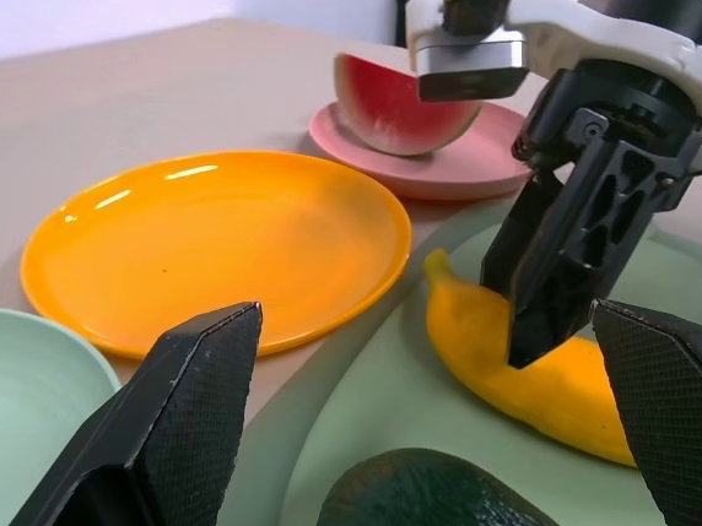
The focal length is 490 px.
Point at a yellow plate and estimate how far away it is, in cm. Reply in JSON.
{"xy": [212, 243], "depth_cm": 28.4}
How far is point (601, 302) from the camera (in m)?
0.100
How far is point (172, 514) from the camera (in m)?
0.063
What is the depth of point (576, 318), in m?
0.154
